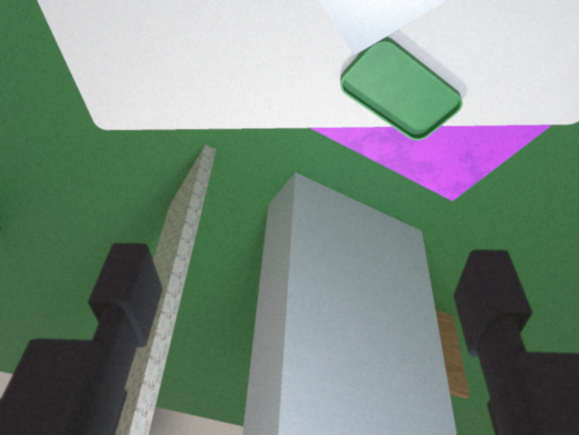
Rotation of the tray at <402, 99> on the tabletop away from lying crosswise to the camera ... 35°
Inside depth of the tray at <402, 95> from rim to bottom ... 0.009 m
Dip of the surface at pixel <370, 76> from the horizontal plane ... 0°
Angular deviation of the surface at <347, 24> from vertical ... 90°
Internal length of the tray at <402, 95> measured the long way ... 0.142 m
